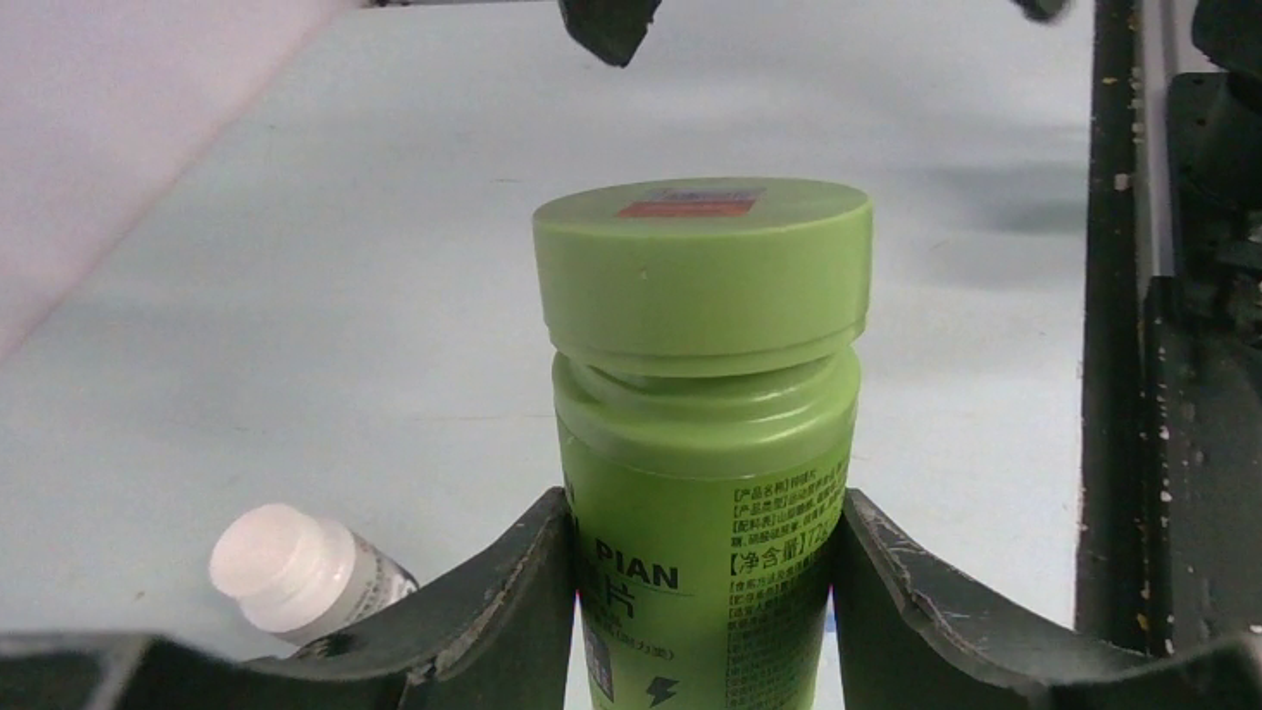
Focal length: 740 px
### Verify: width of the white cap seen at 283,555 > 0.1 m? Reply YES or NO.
NO

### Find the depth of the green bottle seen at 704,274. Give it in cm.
It's about 9.1 cm away.

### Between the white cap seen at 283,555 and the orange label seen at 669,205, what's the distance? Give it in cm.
Estimated: 25.4 cm.

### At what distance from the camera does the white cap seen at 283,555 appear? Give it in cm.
28.4 cm or so.

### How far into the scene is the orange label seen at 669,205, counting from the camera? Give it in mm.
That's 107 mm.

